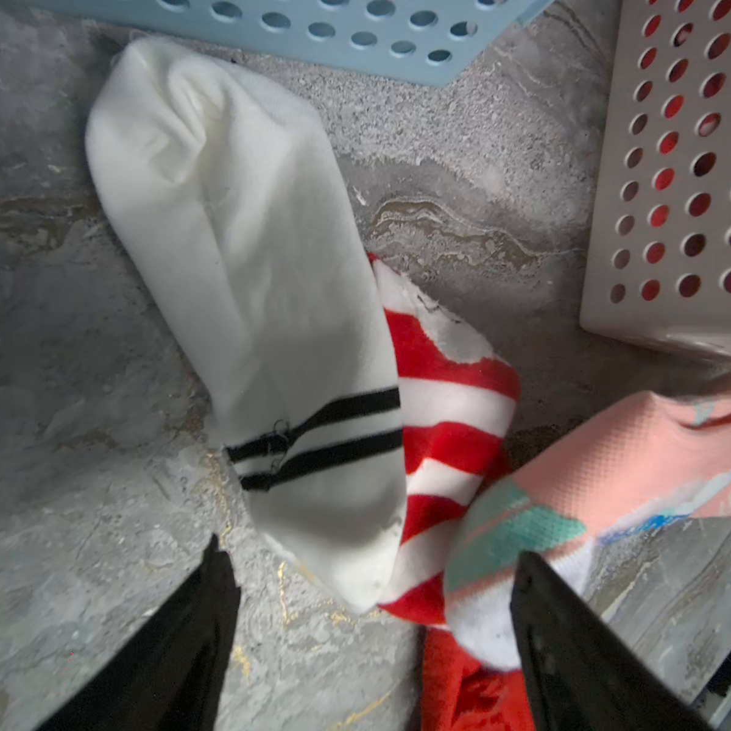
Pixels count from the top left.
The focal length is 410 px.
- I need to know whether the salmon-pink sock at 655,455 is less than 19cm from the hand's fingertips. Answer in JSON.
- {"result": true}
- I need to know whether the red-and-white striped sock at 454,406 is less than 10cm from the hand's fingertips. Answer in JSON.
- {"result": true}
